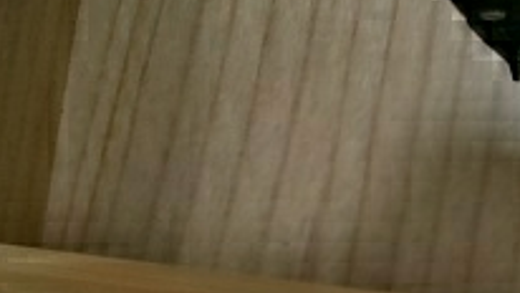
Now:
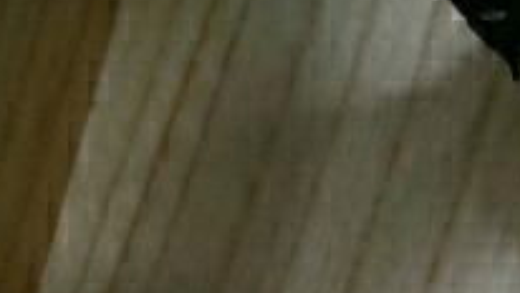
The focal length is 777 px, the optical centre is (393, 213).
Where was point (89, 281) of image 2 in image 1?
[74, 215]
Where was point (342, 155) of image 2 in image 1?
[217, 129]
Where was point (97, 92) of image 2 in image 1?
[64, 102]
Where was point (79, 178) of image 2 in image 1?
[60, 155]
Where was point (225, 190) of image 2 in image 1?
[150, 155]
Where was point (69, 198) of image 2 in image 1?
[55, 168]
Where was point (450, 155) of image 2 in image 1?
[280, 124]
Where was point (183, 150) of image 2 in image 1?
[121, 133]
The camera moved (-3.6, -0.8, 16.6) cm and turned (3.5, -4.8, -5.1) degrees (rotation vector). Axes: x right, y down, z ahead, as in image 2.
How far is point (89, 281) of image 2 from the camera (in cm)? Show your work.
Same point in image 1: (74, 215)
Lens distortion: small
Without the rotation = (74, 215) rotated by (-3.5, 4.8, 5.1) degrees = (146, 237)
Parallax in x = 146 - 89 = 57 px
Pixels from centre = 146 - 393 = -247 px
Depth = (focal length × move right - pixels from centre × move ahead) / parallax = (777 × (-3.6) - (-247) × 16.6) / 57 = (-2797.2 - (-4100.2)) / 57 = 1303 / 57 = 22.9 cm
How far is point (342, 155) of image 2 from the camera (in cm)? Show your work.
Same point in image 1: (217, 129)
Lens distortion: small
Without the rotation = (217, 129) rotated by (-3.5, 4.8, 5.1) degrees = (291, 165)
Parallax in x = 291 - 342 = -51 px
Pixels from centre = 291 - 393 = -102 px
Depth = (focal length × move right - pixels from centre × move ahead) / parallax = (777 × (-3.6) - (-102) × 16.6) / (-51) = (-2797.2 - (-1693.2)) / (-51) = -1104 / (-51) = 21.6 cm
